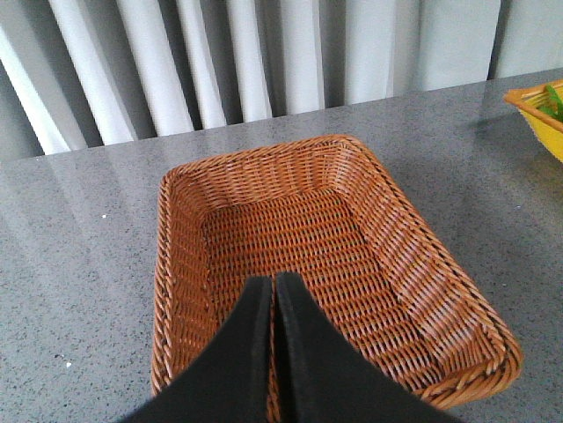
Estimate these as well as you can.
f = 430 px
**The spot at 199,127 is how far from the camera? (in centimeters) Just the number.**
72.9

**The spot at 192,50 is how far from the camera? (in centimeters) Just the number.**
64.1

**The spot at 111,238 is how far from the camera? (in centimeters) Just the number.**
50.9

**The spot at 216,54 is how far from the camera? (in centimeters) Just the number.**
65.7

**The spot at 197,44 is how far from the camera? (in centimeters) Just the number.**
63.4

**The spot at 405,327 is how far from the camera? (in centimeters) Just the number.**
36.2

